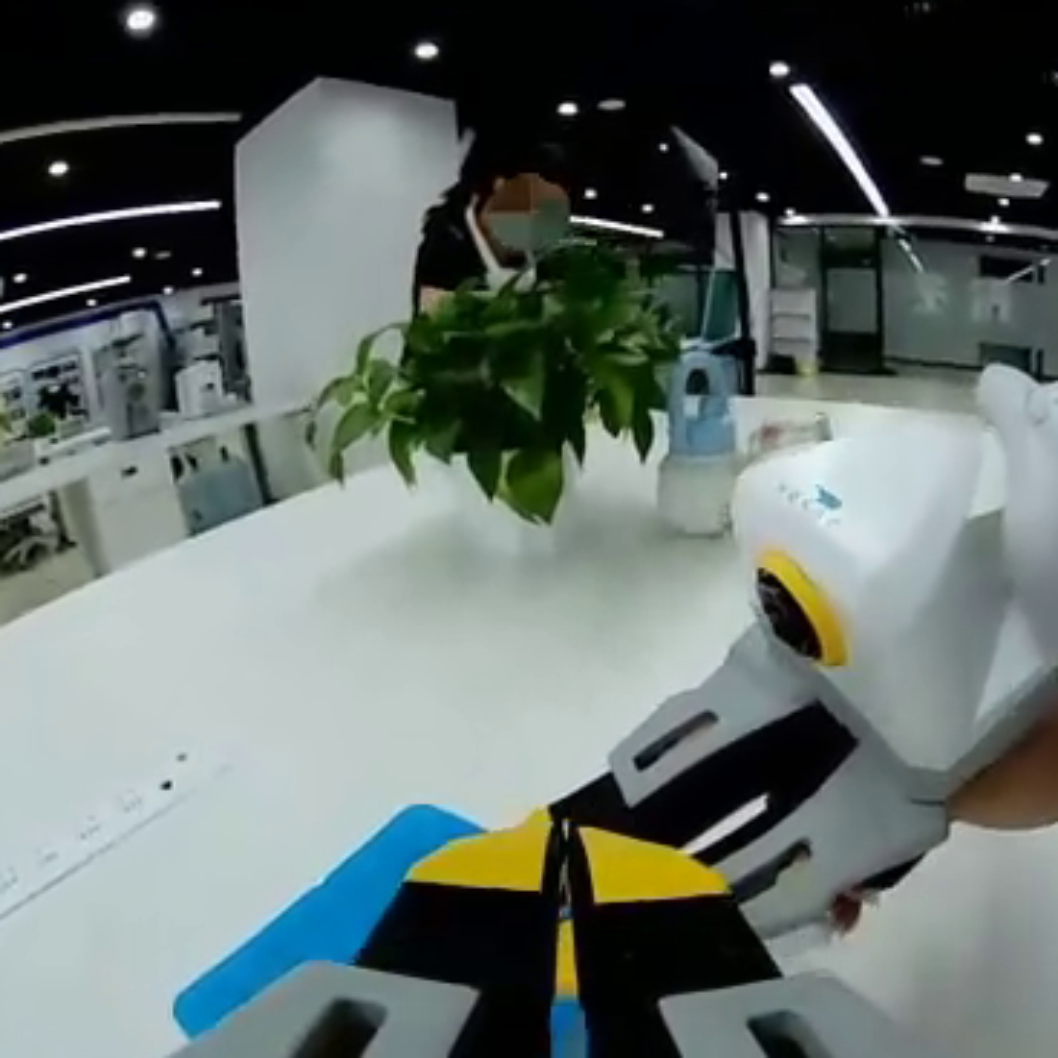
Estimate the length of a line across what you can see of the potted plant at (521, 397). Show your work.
Physical span: about 35.0 cm
Edges: (393, 463), (670, 321)
Span in the image = sqrt((670 - 393)^2 + (463 - 321)^2) = 311 px
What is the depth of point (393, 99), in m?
2.645
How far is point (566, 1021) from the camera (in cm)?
19.0
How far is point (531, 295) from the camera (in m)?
0.608
